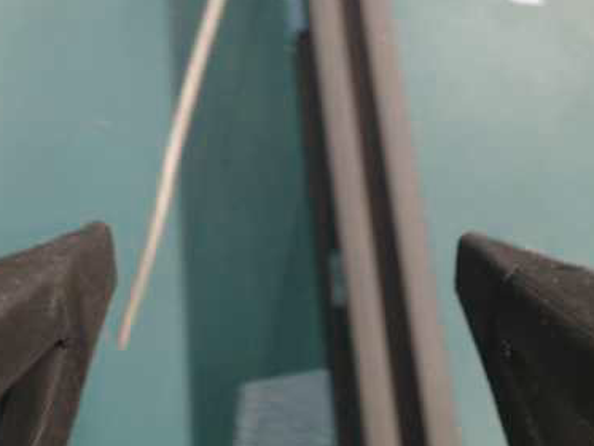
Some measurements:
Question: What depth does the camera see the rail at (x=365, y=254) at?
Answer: 20.9 cm

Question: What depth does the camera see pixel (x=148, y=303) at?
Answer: 23.1 cm

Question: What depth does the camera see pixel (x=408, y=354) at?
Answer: 20.3 cm

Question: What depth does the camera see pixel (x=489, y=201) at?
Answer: 26.7 cm

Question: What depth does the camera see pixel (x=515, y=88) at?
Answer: 28.6 cm

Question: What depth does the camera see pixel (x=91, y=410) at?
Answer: 21.7 cm

